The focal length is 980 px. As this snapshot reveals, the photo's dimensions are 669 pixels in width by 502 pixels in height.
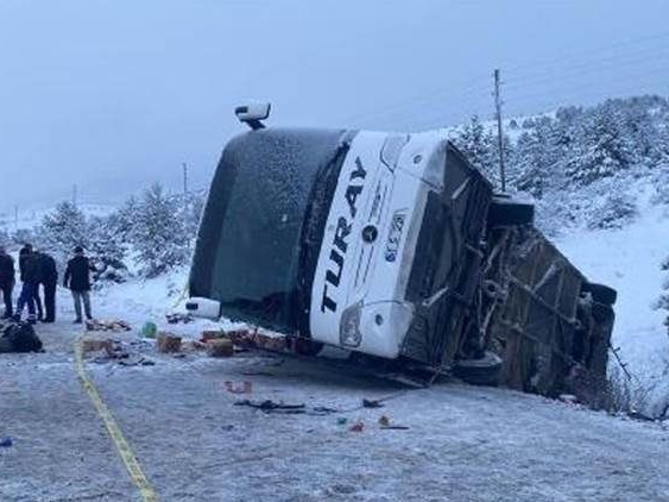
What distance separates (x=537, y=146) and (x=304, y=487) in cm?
4845

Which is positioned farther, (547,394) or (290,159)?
(547,394)

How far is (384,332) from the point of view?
29.7 feet

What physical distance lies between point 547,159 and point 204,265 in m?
42.3

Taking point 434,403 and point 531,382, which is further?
point 531,382

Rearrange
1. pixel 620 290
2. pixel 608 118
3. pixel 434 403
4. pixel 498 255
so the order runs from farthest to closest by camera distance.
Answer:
pixel 608 118 > pixel 620 290 > pixel 498 255 > pixel 434 403

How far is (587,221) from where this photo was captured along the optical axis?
117ft

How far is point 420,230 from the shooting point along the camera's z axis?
930 cm

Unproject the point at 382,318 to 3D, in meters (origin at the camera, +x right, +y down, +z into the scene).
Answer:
(0.44, 0.62, 9.09)

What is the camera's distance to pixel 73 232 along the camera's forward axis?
47824 mm

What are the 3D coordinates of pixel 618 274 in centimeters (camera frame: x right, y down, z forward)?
(787, 64, 2737)

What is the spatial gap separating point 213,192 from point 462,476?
16.9ft

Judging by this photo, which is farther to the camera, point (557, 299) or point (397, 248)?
point (557, 299)

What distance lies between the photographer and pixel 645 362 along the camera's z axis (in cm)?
1876

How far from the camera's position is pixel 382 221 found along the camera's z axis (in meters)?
9.38

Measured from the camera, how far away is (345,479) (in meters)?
6.04

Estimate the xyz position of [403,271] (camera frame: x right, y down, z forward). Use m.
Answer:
(0.64, 0.19, 9.20)

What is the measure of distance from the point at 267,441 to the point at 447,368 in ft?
10.1

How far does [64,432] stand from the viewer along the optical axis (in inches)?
303

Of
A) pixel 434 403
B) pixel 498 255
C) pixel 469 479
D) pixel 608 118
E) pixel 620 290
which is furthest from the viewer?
pixel 608 118

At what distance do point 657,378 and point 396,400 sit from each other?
29.0 feet

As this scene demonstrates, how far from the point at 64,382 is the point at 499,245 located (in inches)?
192

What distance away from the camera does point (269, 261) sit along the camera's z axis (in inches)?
388
